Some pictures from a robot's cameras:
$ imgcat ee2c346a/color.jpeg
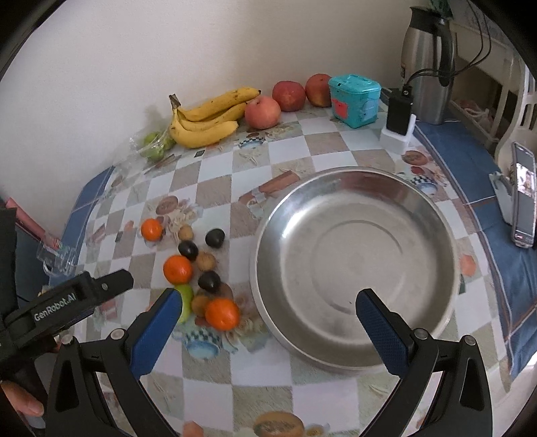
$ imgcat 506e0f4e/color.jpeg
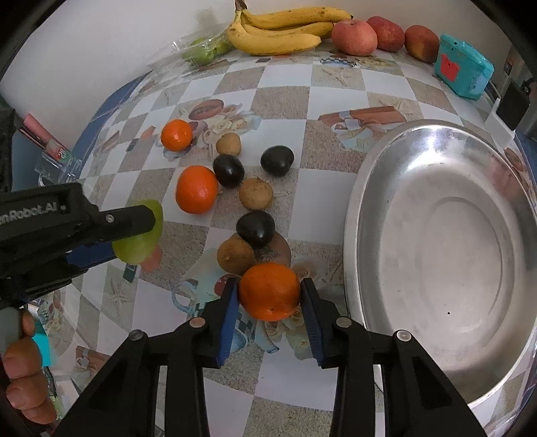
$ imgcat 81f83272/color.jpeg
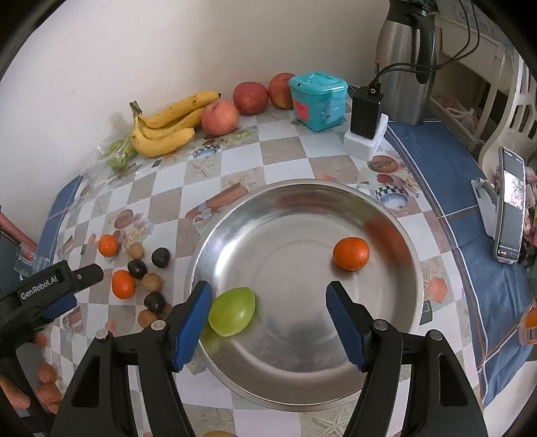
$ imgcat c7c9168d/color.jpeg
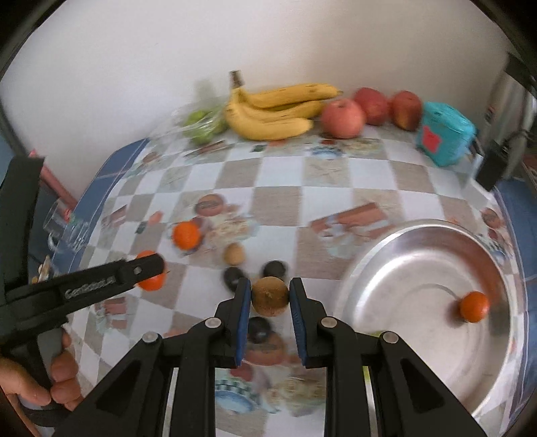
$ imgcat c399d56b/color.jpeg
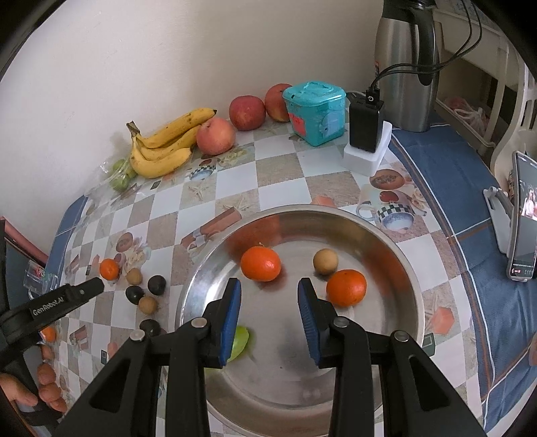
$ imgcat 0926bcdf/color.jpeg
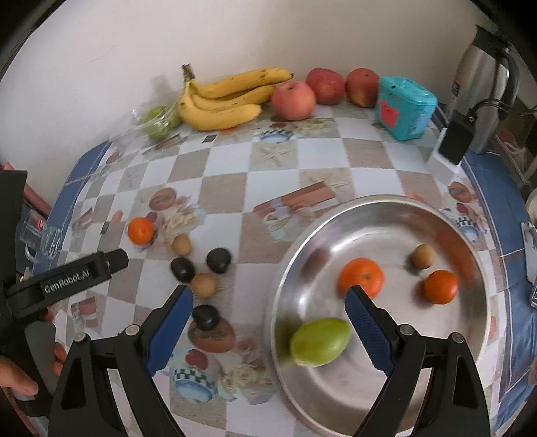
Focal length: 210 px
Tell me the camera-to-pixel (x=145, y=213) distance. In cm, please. 27.2 centimetres
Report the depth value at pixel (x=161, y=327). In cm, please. 7.1 centimetres
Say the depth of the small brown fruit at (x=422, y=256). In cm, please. 16.0 centimetres
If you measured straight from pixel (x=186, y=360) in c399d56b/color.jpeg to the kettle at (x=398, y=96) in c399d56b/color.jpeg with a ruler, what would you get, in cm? 43.4 centimetres
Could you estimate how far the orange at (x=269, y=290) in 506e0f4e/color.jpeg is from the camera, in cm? 10.5 centimetres
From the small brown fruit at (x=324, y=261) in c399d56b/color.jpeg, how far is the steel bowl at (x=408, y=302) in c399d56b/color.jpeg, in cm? 9.1 centimetres
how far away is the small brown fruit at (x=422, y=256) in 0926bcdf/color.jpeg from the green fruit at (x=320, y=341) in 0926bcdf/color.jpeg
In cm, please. 12.9 centimetres
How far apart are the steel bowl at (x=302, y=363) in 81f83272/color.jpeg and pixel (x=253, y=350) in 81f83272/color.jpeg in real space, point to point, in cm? 5.0 centimetres
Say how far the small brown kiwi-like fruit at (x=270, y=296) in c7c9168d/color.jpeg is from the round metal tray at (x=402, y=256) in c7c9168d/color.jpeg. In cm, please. 15.6 centimetres
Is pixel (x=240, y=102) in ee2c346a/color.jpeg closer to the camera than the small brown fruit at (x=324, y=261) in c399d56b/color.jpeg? nope
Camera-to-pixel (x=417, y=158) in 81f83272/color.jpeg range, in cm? 25.7 centimetres
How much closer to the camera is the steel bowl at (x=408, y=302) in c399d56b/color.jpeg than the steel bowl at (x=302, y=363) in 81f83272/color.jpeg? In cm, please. 2.5 centimetres
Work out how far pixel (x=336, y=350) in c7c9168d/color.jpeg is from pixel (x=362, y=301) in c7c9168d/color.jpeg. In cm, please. 13.3 centimetres
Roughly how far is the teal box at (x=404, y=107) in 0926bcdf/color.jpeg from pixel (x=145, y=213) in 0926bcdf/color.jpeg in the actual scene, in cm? 40.7 centimetres
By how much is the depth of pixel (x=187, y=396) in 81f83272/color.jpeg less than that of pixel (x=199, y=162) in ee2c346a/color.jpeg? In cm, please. 21.2 centimetres
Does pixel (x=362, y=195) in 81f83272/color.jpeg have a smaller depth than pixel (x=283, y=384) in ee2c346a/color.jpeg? nope
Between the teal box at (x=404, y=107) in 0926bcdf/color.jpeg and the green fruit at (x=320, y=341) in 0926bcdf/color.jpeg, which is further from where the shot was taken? the teal box
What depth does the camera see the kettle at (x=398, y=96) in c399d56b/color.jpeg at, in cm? 25.4 centimetres
